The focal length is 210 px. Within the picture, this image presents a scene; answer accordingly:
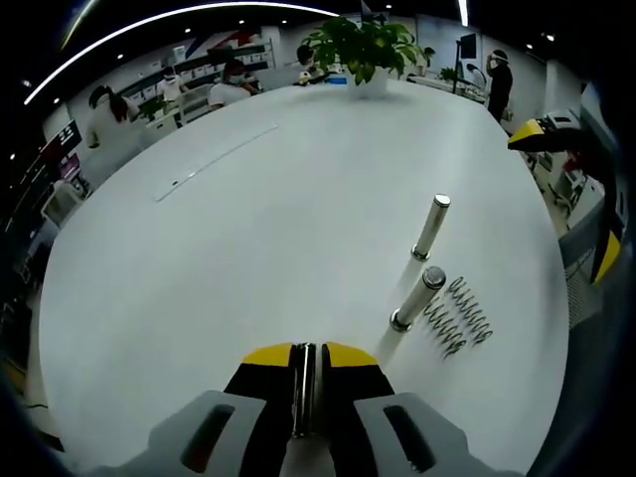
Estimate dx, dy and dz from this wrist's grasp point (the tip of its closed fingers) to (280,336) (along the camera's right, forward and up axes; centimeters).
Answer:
(-2.6, 1.6, -0.2)

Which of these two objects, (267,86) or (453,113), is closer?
(453,113)

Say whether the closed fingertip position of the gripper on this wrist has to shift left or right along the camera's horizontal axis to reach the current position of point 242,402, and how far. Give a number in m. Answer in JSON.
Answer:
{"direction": "left", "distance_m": 0.028}

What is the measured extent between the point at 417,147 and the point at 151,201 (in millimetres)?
465

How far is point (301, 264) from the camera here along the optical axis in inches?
6.60

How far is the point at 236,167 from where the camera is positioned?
0.296m

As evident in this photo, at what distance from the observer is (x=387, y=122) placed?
15.21 inches

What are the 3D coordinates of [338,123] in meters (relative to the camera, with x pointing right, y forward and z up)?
(0.051, 0.388, 0.260)

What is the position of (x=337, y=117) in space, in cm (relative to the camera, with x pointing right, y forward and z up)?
(5.4, 42.1, 29.9)

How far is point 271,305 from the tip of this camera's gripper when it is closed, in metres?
0.049

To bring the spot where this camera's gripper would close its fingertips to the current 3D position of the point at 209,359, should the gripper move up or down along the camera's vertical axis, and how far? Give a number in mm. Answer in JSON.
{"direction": "down", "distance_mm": 22}

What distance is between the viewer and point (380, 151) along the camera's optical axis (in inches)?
11.34

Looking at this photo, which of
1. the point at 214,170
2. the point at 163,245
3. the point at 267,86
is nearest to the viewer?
the point at 163,245

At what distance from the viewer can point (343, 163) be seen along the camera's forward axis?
26.8 cm

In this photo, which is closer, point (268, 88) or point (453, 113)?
point (453, 113)

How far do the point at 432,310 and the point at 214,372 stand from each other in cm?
16.1

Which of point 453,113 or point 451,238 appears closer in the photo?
point 451,238

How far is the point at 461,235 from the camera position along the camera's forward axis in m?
0.171

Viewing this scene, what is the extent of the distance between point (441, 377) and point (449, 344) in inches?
0.96

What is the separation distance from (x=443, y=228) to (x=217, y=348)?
0.224 meters

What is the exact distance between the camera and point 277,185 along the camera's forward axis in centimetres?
24.6

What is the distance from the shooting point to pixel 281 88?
0.964 metres

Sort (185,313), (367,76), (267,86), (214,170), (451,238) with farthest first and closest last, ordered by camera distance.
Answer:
(267,86)
(367,76)
(214,170)
(451,238)
(185,313)

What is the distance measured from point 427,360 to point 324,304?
0.273ft

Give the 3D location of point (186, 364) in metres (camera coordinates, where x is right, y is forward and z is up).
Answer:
(-0.095, 0.117, -0.087)

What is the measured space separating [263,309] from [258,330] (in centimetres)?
1.6

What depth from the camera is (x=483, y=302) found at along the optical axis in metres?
0.125
